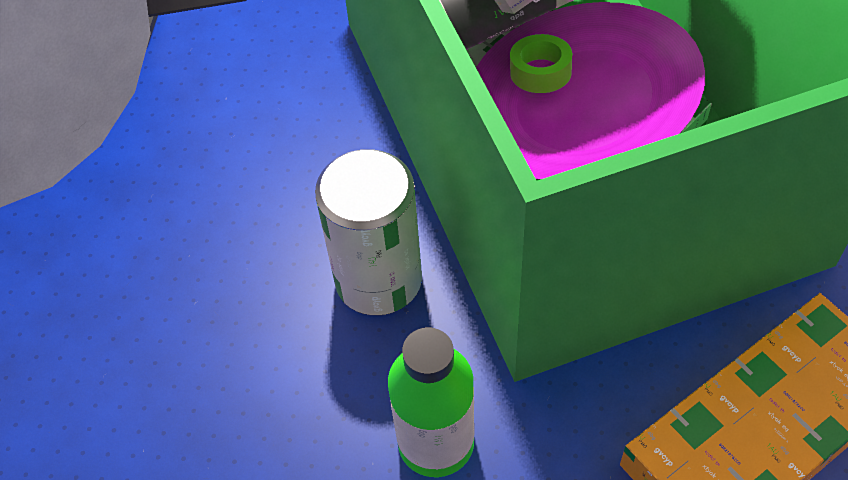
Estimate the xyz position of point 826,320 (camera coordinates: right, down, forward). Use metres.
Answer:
(0.276, 0.055, 0.726)

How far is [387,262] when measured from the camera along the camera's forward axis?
2.370 ft

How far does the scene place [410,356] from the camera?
614 mm

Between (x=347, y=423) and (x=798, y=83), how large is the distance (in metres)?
0.394

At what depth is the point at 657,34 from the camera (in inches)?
32.54

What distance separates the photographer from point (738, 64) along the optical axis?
2.661 ft

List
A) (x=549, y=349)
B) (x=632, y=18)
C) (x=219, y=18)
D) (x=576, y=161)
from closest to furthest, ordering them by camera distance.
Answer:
(x=549, y=349) < (x=576, y=161) < (x=632, y=18) < (x=219, y=18)

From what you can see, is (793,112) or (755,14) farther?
(755,14)

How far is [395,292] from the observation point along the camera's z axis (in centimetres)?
75.9

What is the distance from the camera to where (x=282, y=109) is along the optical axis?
0.899m

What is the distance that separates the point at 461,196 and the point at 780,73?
0.818ft

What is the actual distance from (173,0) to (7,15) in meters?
0.182

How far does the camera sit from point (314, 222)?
32.80 inches

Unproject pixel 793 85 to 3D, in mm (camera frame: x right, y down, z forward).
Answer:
(261, -109, 746)

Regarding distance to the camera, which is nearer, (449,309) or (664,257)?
(664,257)

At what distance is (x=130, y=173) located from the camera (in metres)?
0.868

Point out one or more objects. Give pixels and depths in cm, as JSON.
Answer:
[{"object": "bottle", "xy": [432, 404], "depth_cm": 62.9}, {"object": "can", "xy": [371, 230], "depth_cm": 68.6}]

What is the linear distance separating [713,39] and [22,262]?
1.869 feet
